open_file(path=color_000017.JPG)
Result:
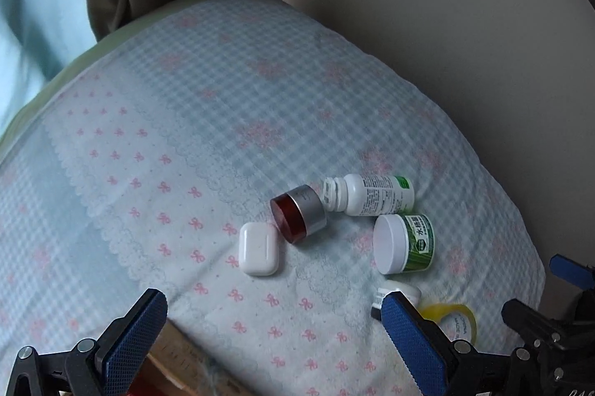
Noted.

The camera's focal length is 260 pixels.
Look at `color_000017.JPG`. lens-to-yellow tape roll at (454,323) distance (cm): 27.6
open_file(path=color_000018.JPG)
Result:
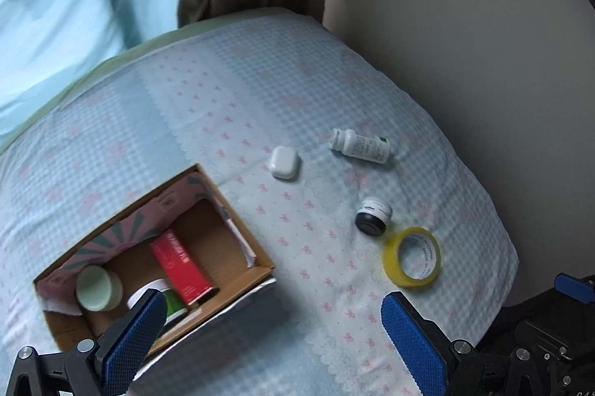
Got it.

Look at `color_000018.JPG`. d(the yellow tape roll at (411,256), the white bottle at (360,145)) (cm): 21.3
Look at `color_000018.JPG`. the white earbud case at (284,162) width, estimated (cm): 5.0
